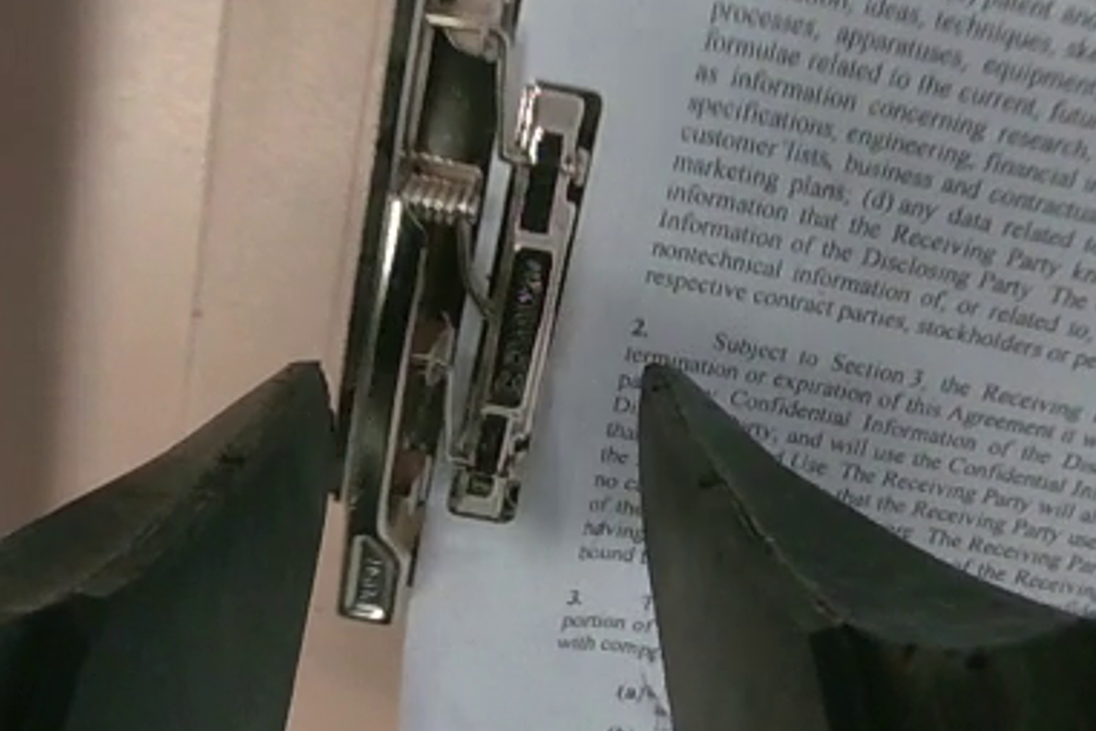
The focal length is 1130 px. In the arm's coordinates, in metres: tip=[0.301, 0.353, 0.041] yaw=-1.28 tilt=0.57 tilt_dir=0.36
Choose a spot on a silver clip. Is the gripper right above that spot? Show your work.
Silver clip: at (455, 260)
Where the gripper would land: (490, 342)
Error right in the picture ≈ -0.004 m
Error up in the picture ≈ 0.014 m
Picture right, in the arm's axes = (cos(yaw), sin(yaw)) = (cos(-1.28), sin(-1.28)) = (0.287, -0.958)
Picture up, in the arm's axes = (-sin(yaw), cos(yaw)) = (0.958, 0.287)
Move = error right · picture right + error up · picture up = -0.004 · (0.287, -0.958) + 0.014 · (0.958, 0.287) = (0.012, 0.008) m
New position = tip + move = (0.301, 0.353) + (0.012, 0.008) = (0.313, 0.361) m
Distance to move = √(0.012² + 0.008²) = 0.014 m
Lined up (within 0.02 m)? 0.014 < 0.02, so yes
